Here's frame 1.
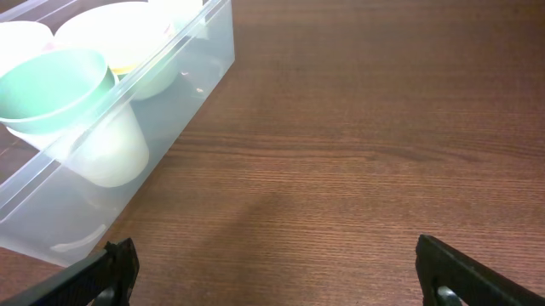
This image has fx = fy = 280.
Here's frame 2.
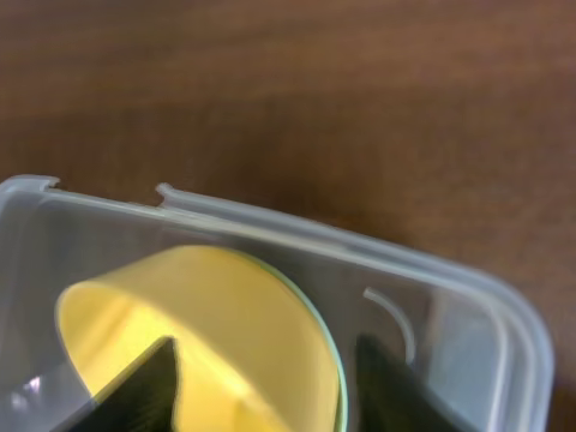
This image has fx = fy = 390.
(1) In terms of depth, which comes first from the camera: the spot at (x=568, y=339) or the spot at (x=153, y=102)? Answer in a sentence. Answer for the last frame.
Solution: Depth-wise, of the spot at (x=568, y=339) and the spot at (x=153, y=102), the nearer is the spot at (x=568, y=339).
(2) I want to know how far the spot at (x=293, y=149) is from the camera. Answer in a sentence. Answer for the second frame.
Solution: From the lens, the spot at (x=293, y=149) is about 0.215 m away.
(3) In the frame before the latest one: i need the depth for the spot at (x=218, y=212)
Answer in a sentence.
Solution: From the lens, the spot at (x=218, y=212) is about 0.236 m away.
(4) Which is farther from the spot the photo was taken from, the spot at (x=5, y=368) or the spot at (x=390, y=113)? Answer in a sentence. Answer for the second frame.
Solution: Measured from the camera, the farther of the spot at (x=5, y=368) and the spot at (x=390, y=113) is the spot at (x=5, y=368).
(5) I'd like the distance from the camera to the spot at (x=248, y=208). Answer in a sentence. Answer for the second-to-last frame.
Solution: Measured from the camera, the spot at (x=248, y=208) is 0.237 m away.
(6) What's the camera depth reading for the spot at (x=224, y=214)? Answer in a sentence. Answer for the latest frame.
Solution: Relative to the camera, the spot at (x=224, y=214) sits at a depth of 0.222 m.
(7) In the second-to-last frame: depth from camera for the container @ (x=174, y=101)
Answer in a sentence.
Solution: As far as I can tell, the container @ (x=174, y=101) is 0.268 m from the camera.
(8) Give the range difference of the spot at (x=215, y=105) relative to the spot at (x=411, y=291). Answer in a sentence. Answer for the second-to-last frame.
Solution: Seen from the camera, the spot at (x=215, y=105) lies further off than the spot at (x=411, y=291) by about 0.132 m.
